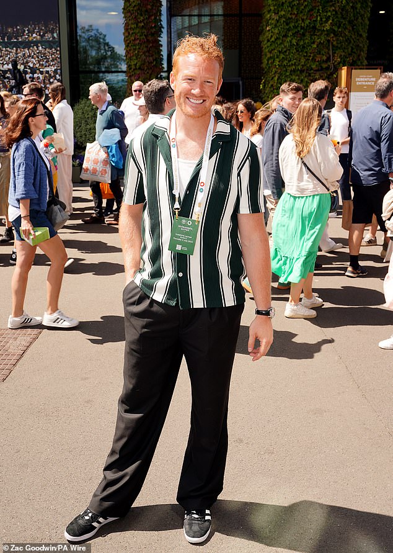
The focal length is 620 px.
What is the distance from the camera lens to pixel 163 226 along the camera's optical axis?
262cm

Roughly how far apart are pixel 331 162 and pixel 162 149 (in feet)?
11.4

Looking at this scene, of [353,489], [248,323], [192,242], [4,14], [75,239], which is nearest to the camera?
[192,242]

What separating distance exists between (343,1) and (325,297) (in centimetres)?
1158

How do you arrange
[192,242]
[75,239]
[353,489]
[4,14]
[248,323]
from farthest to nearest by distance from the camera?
[4,14] > [75,239] > [248,323] > [353,489] > [192,242]

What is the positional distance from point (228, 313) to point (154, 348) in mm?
360

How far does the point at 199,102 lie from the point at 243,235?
23.2 inches

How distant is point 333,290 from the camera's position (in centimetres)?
695

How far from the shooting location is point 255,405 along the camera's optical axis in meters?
4.19

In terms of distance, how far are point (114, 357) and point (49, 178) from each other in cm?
176

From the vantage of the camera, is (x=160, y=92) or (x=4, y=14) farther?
(x=4, y=14)

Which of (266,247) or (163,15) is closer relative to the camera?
(266,247)

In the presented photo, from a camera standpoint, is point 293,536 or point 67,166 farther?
point 67,166

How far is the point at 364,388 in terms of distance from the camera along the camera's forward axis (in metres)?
4.48

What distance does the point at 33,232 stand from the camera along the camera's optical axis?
5.22 meters

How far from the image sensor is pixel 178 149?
2604mm

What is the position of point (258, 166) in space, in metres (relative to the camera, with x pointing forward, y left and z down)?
(2.63, -0.26, -0.47)

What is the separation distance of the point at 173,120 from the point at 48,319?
3.40 meters

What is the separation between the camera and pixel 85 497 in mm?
3168

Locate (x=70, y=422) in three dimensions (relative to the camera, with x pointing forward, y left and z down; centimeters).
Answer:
(395, 80, 93)

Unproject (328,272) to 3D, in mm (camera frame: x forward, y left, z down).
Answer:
(7668, -1632, -46)

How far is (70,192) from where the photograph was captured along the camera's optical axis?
10.5 metres

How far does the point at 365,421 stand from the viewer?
4004mm
